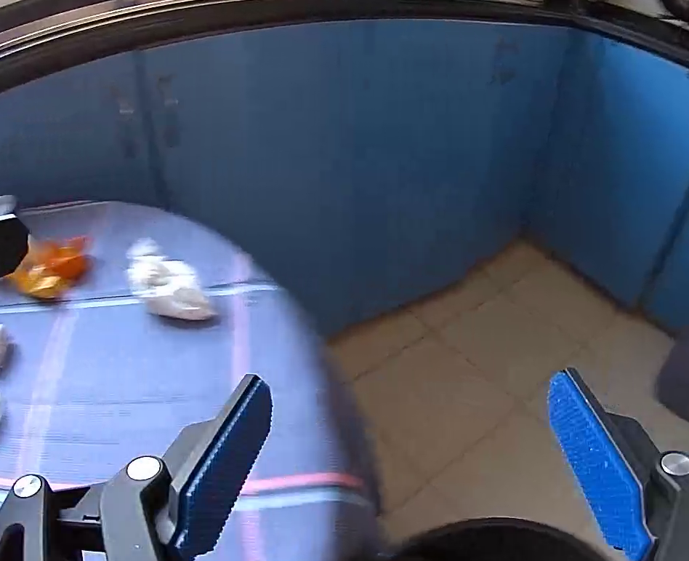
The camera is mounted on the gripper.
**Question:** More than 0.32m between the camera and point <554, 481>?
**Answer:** Yes.

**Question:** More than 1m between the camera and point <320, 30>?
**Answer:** No.

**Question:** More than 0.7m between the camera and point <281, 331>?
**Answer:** No.

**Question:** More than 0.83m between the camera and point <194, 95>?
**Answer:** No.

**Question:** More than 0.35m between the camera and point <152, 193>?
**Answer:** Yes.

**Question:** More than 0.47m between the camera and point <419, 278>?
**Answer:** Yes.

